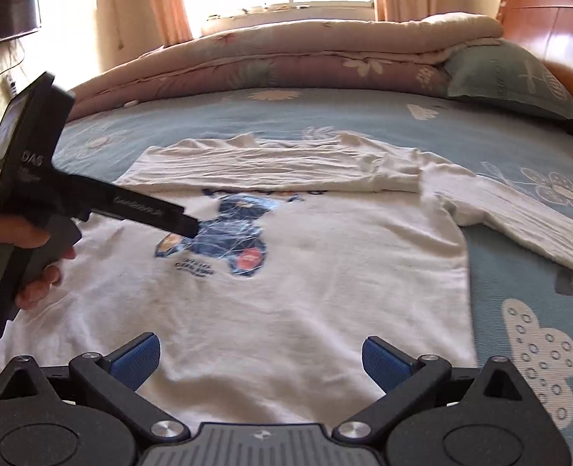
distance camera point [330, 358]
17.6 centimetres
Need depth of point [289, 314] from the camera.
20.8 centimetres
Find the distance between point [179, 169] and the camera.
43.4 centimetres
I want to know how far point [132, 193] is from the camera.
18.6 centimetres
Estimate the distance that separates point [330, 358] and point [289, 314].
4.4 centimetres
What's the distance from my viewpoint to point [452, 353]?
16.9 centimetres
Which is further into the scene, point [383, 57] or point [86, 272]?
Point [383, 57]
